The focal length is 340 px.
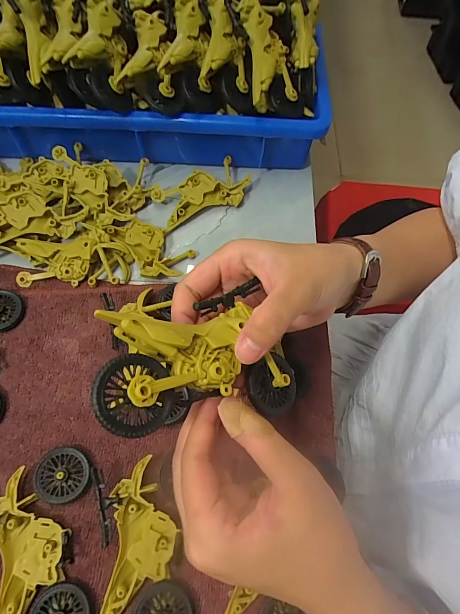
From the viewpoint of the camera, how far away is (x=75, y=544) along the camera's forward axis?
0.224 m

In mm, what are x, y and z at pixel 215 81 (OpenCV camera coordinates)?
(-14, -212, 340)

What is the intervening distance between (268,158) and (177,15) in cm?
14.3

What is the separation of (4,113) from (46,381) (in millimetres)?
246

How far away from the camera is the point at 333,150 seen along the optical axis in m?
1.492

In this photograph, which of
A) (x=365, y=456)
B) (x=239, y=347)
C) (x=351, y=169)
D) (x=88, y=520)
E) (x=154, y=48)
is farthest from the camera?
(x=351, y=169)

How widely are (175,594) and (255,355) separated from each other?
171 mm

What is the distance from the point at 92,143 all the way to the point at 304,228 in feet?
0.758

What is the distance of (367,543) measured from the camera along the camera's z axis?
0.815 ft

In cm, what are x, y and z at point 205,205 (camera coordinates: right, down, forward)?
(-2.5, -10.1, 35.6)

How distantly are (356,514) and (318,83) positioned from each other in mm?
401

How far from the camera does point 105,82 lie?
1.004 feet

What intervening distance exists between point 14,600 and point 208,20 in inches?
18.39

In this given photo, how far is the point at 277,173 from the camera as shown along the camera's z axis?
390 millimetres

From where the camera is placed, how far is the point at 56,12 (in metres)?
0.310

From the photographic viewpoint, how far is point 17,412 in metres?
0.261

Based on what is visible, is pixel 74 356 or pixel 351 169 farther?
pixel 351 169

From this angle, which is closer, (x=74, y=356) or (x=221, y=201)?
(x=74, y=356)

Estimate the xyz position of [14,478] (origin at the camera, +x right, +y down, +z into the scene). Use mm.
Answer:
(-150, 120, 232)

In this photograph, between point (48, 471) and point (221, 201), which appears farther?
point (221, 201)

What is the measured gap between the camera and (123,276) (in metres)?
0.324

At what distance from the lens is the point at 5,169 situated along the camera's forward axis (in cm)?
37.0

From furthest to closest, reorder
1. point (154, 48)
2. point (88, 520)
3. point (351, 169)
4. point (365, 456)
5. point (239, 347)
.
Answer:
point (351, 169) → point (154, 48) → point (365, 456) → point (88, 520) → point (239, 347)
